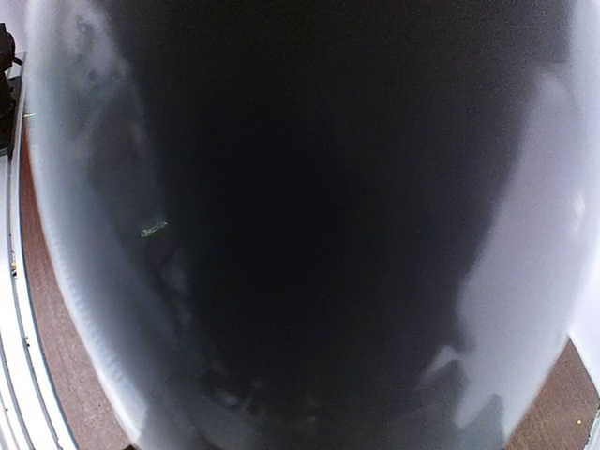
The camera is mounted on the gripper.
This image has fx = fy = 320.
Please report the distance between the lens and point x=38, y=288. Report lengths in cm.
about 23.7cm

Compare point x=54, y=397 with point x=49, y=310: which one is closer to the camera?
point x=54, y=397

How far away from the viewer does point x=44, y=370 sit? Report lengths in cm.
about 20.0cm

